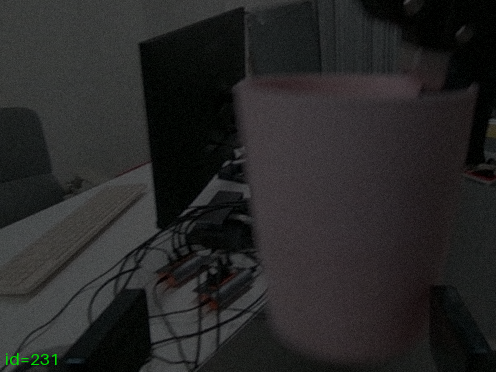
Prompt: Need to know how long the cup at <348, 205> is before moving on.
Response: I'd guess 10.2 cm.

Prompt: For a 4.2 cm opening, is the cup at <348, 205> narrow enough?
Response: nope

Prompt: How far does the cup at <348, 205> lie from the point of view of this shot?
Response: Estimated at 13.2 cm.

